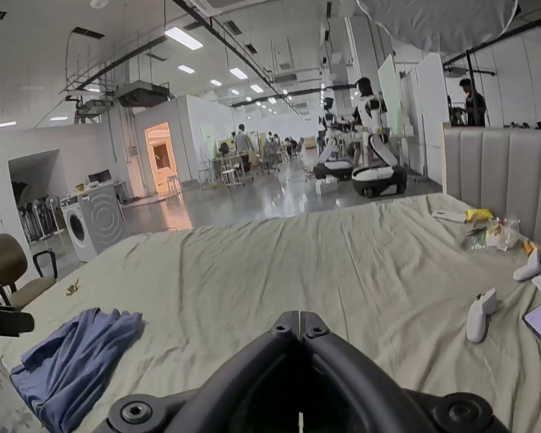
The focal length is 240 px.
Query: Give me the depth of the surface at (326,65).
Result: 639.6 centimetres.
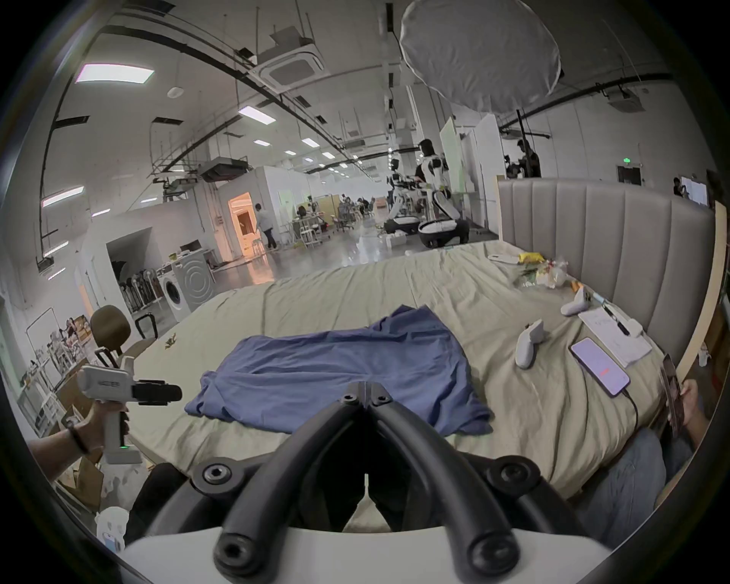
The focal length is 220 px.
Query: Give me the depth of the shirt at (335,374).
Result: 44.1 centimetres.
